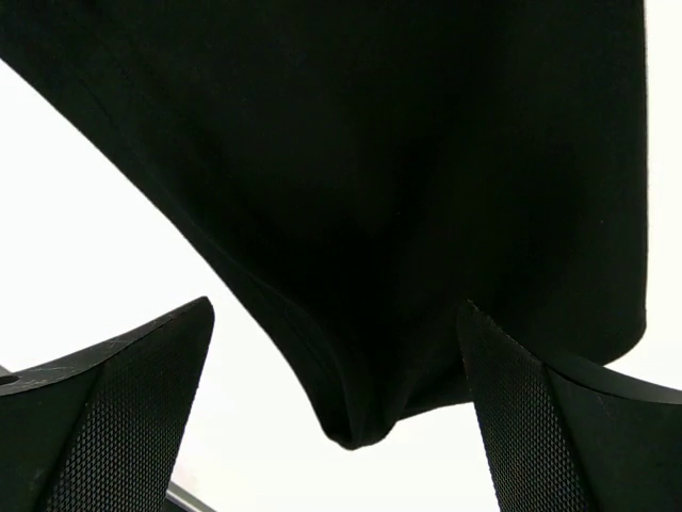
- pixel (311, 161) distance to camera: 163 mm
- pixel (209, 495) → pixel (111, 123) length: 337 mm
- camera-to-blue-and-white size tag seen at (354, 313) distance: Can't see any blue-and-white size tag
